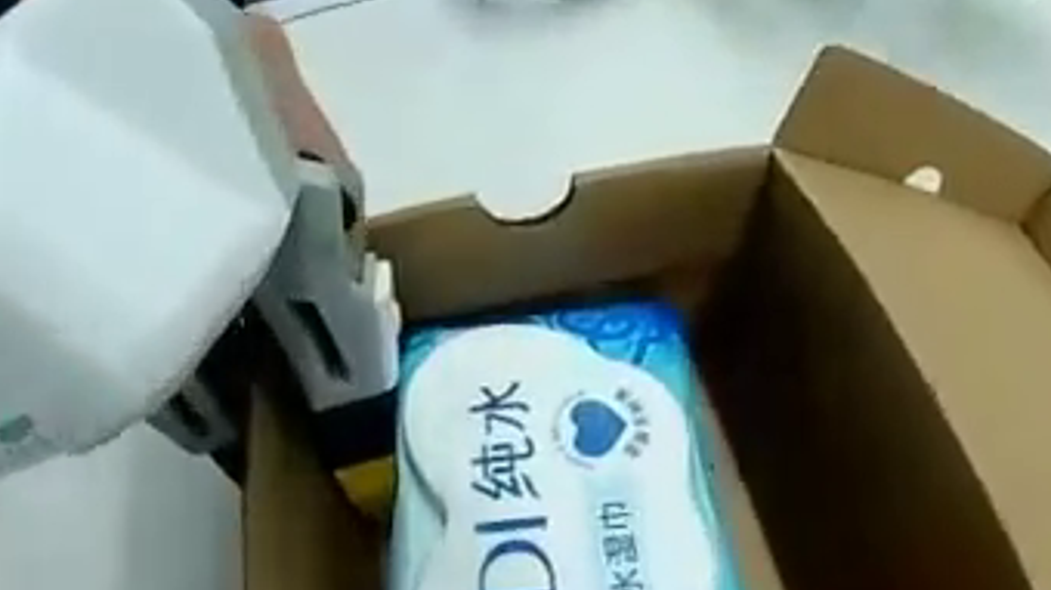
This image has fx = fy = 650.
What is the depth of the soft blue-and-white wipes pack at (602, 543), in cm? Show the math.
Real span ≈ 8.3 cm
Opposite edges: (389, 562), (727, 532)
Span in the image = √((727 - 389)² + (562 - 532)²) = 339 px
Distance = focal length · real span / span in the image = 650 · 8.3 / 339 = 15.9 cm
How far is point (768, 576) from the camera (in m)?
0.20
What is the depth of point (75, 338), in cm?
6.3
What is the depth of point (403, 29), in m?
0.44
